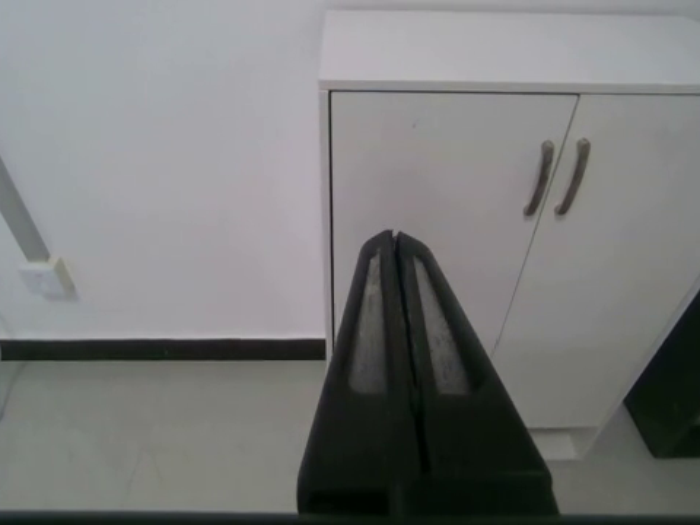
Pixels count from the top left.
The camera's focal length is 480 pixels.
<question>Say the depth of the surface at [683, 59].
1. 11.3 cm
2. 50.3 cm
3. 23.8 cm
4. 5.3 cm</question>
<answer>2</answer>
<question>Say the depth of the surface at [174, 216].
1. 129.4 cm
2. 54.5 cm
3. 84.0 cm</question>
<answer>3</answer>
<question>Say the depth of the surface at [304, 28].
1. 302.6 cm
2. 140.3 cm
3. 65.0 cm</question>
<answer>3</answer>
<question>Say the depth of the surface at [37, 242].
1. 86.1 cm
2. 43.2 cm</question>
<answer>1</answer>
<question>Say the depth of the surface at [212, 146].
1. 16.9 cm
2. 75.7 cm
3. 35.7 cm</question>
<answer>2</answer>
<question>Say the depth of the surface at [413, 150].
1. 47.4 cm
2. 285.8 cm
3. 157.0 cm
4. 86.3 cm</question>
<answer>1</answer>
